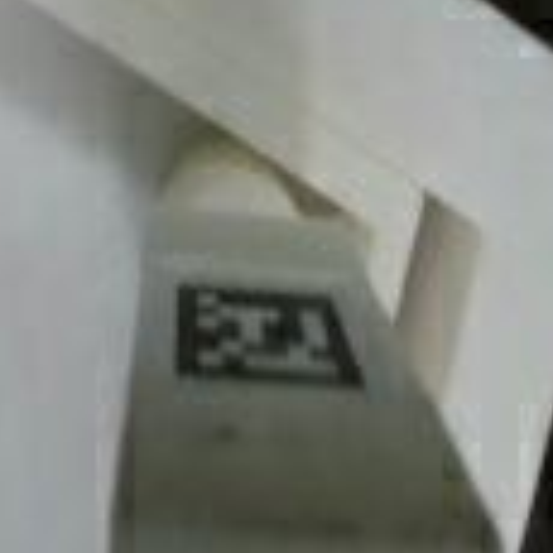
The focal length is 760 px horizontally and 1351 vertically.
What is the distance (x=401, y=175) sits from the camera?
0.432ft

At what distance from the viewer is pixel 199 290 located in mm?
100

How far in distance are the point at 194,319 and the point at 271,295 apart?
1.0cm

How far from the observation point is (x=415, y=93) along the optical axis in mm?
130

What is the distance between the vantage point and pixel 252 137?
0.127 metres

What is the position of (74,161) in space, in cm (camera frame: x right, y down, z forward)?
(-4.0, -1.3, 14.8)

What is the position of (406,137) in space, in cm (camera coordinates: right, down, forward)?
(2.2, -1.3, 13.1)

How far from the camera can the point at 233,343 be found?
0.090 metres

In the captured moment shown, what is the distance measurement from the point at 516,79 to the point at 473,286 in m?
0.021

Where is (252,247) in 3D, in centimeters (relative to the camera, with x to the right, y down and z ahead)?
(-0.3, -0.2, 10.3)

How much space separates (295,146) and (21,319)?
0.062 m

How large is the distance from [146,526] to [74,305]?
0.090 m

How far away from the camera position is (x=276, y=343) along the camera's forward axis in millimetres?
91

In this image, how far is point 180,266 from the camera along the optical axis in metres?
0.104

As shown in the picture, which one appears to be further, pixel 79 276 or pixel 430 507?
pixel 79 276

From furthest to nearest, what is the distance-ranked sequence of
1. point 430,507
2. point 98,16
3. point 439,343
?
1. point 439,343
2. point 98,16
3. point 430,507

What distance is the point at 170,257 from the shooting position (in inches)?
4.14

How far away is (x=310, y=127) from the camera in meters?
0.128

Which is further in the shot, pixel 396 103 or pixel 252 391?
pixel 396 103

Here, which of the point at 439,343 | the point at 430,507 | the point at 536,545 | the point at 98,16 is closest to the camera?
the point at 430,507

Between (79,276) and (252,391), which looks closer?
(252,391)
